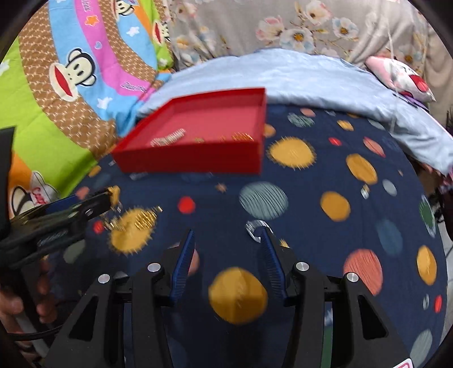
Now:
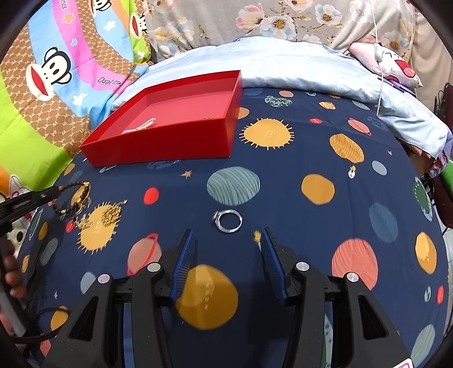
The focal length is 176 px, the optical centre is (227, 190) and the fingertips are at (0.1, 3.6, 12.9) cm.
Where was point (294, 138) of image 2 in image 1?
[317, 160]
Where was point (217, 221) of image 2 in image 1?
[251, 232]
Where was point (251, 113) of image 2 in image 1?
[277, 132]
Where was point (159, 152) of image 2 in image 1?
[190, 164]
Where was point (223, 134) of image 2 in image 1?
[255, 155]
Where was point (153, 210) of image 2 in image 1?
[189, 219]
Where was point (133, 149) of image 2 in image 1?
[167, 160]
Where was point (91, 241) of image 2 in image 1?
[124, 244]
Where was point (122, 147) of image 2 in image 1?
[153, 157]
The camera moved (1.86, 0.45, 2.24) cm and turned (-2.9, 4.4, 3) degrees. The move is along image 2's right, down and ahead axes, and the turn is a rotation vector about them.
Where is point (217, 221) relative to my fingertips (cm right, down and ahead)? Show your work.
In image 1: (251, 232)
Lens distortion: small
Without the rotation = (251, 232) rotated by (2.9, -4.4, -3) degrees = (239, 221)
Shift in x = 239 - 217 = 22 px
Pixels from centre = 239 - 227 = 12 px
Depth = (focal length × move right - pixels from centre × move ahead) / shift = (176 × 1.86 - 12 × 2.24) / 22 = (327.36 - 26.88) / 22 = 300.48 / 22 = 13.7 cm
Right of the camera = (x - centre x) × depth / focal length = (217 - 227) × 13.7 / 176 = -0.8 cm
Down from the camera = (y - centre y) × depth / focal length = (221 - 190) × 13.7 / 176 = 2.4 cm
Offset = (right, down, depth) - fingertips = (-0.8, 2.4, 13.7) - (0.1, 3.6, 12.9) = (-0.9, -1.2, 0.8) cm
Would closing now pinch that exact spot? maybe
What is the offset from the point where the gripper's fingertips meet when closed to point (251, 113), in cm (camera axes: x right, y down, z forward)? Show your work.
In image 1: (277, 132)
Lens distortion: small
Without the rotation = (277, 132) rotated by (2.9, -4.4, -3) degrees = (260, 121)
Shift in x = 260 - 251 = 9 px, too small to triangulate
Depth ≈ 25.8 cm
Right of the camera ≈ 3.8 cm
Down from the camera ≈ -12.3 cm
Offset = (right, down, depth) - fingertips = (3.8, -12.3, 25.8) - (0.1, 3.6, 12.9) = (3.7, -15.9, 12.9) cm
Would closing now pinch that exact spot? no
